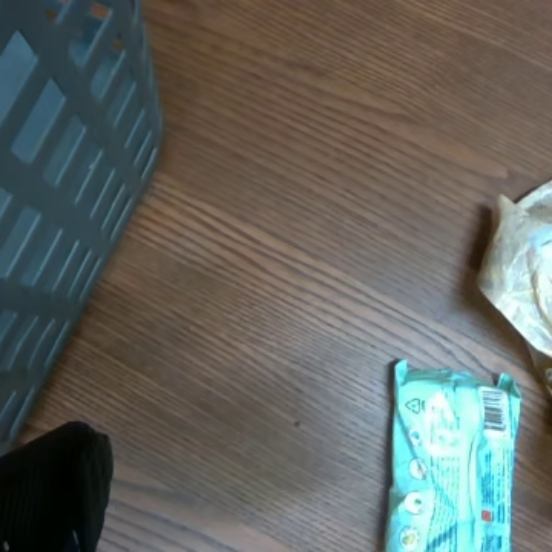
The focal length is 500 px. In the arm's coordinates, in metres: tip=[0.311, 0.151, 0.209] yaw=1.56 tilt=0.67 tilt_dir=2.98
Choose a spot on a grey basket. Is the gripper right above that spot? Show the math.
Grey basket: at (5, 123)
Going straight down, the gripper lands at: (294, 402)
Gap right in the image ~ -0.092 m
Gap up in the image ~ 0.084 m
Image right, in the arm's axes = (cos(yaw), sin(yaw)) = (cos(1.56), sin(1.56)) = (0.011, 1.000)
Image up, in the arm's axes = (-sin(yaw), cos(yaw)) = (-1.000, 0.011)
Move = gap right * image right + gap up * image up = -0.092 * (0.011, 1.000) + 0.084 * (-1.000, 0.011) = (-0.085, -0.091) m
New position = tip + move = (0.311, 0.151) + (-0.085, -0.091) = (0.226, 0.060) m
Distance to move = sqrt((-0.085)**2 + (-0.091)**2) = 0.125 m
Lined up (within 0.02 m)? 0.125 >= 0.02, so no
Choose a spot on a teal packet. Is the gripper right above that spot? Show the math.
Teal packet: at (454, 427)
Going straight down, the gripper lands at: (294, 402)
Gap right in the image ~ 0.094 m
Gap up in the image ~ -0.012 m
Image right, in the arm's axes = (cos(yaw), sin(yaw)) = (cos(1.56), sin(1.56)) = (0.011, 1.000)
Image up, in the arm's axes = (-sin(yaw), cos(yaw)) = (-1.000, 0.011)
Move = gap right * image right + gap up * image up = 0.094 * (0.011, 1.000) + (-0.012) * (-1.000, 0.011) = (0.013, 0.094) m
New position = tip + move = (0.311, 0.151) + (0.013, 0.094) = (0.324, 0.245) m
Distance to move = sqrt(0.013**2 + 0.094**2) = 0.095 m
Lined up (within 0.02 m)? 0.095 >= 0.02, so no
